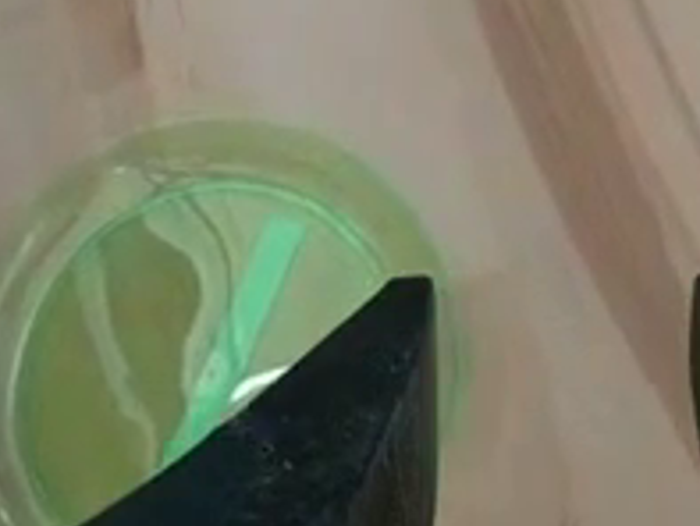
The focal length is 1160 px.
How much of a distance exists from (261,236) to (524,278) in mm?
84

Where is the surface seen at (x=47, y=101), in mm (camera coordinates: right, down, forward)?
(-100, -55, 397)

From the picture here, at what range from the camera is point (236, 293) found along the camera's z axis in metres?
0.368

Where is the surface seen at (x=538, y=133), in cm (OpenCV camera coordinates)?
(6.0, -4.1, 36.0)

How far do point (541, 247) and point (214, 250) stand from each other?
10.3 centimetres

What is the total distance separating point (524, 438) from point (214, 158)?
13.3 centimetres

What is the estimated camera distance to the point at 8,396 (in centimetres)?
37.5

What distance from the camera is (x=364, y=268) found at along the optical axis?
1.185 ft

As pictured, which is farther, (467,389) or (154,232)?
(154,232)

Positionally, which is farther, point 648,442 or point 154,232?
point 154,232

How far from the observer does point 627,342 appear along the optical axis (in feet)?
1.115

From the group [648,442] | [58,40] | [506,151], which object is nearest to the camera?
[648,442]

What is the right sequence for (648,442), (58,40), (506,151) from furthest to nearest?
(58,40), (506,151), (648,442)

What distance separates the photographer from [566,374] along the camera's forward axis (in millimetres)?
341

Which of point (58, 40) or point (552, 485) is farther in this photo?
point (58, 40)

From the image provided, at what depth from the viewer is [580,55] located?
0.363 metres

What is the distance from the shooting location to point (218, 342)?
1.198 ft

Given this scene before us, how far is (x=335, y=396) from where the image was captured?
0.265ft

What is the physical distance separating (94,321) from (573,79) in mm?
169

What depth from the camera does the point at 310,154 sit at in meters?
0.373

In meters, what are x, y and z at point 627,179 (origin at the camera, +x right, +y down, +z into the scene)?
(0.086, -0.026, 0.351)

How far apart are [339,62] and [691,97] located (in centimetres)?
11.5

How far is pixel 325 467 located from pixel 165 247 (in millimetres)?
311
